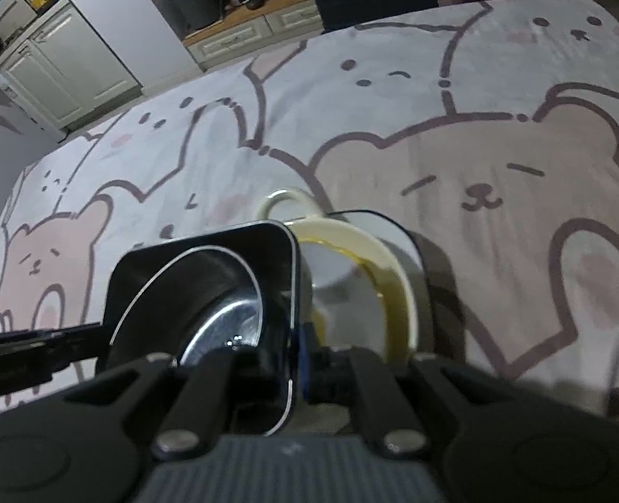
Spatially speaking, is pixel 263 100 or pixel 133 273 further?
pixel 263 100

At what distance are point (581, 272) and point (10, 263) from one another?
82.9 centimetres

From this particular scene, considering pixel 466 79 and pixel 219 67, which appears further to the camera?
pixel 219 67

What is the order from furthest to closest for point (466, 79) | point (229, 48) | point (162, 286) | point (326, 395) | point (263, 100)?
point (229, 48) > point (263, 100) > point (466, 79) > point (162, 286) > point (326, 395)

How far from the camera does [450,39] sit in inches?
16.34

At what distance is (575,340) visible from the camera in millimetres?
225

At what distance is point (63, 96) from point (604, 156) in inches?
119.45

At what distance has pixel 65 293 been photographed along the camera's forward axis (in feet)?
1.470

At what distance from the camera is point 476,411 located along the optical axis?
63 millimetres

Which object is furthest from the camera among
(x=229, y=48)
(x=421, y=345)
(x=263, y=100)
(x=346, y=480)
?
(x=229, y=48)

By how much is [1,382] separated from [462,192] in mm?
351

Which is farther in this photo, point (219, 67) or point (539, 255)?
point (219, 67)

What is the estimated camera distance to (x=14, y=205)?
0.666 metres

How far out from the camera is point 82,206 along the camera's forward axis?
533 millimetres

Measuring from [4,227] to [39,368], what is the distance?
730 mm

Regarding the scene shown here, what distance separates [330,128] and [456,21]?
25.2cm

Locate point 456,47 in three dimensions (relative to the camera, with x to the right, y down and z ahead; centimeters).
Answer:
(18.6, -25.2, 40.4)

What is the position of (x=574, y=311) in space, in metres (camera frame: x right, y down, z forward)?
(0.198, 0.046, 0.235)

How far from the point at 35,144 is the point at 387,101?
50.40 inches

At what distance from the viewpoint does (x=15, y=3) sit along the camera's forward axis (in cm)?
177.8

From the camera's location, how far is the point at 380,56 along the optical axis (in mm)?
440

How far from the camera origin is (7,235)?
0.612 m

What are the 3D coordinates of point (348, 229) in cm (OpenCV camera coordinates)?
(2.7, -1.5, 26.0)
